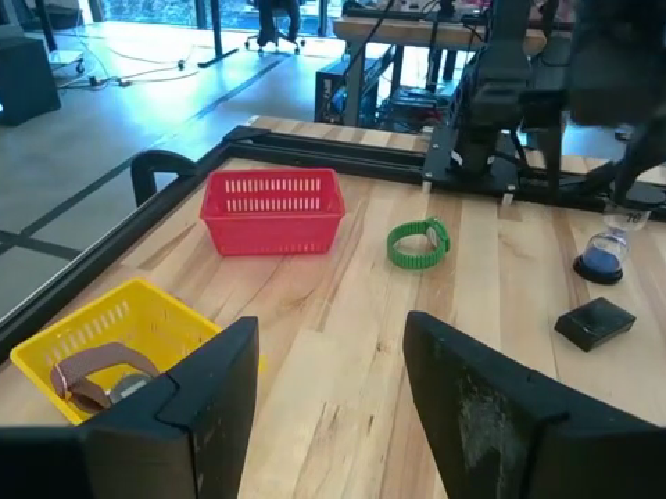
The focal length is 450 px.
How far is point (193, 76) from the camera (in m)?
4.196
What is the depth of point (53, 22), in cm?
481.5
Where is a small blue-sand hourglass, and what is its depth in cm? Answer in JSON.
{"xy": [600, 262], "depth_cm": 46.6}
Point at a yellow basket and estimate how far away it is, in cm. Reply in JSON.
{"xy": [136, 316], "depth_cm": 38.9}
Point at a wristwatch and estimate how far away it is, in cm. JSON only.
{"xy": [414, 262], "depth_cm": 48.2}
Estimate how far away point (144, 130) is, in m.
3.128
